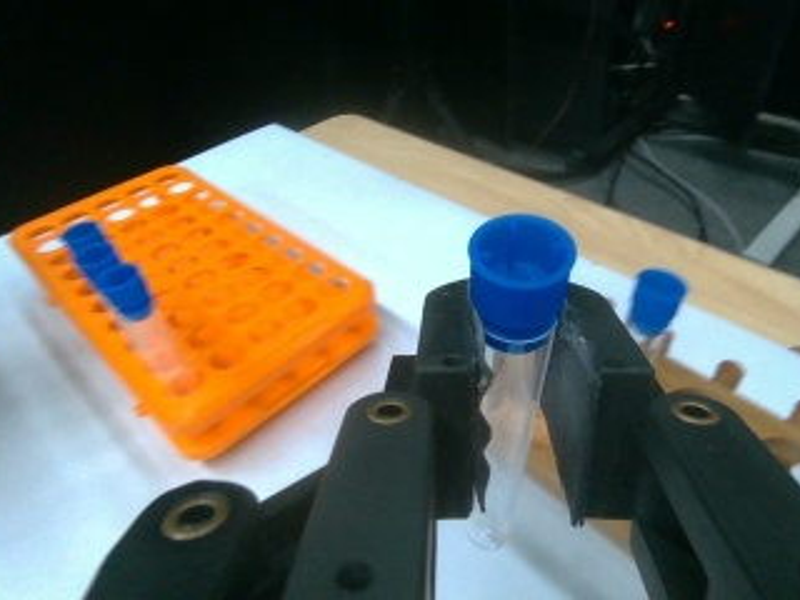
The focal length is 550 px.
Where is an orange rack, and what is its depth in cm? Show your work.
Position in the image: (263, 306)
Endpoints: (103, 357), (268, 223)
Apparent size = sqrt((268 - 103)**2 + (357 - 223)**2) = 213 px
True size ~ 12.3 cm
Depth = focal length * true size / apparent size = 550 * 12.3 / 213 = 31.8 cm
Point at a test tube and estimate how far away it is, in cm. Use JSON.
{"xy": [521, 248], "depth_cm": 7.2}
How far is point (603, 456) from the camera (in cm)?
7.6
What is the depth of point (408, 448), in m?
0.062
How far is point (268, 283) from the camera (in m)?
0.308
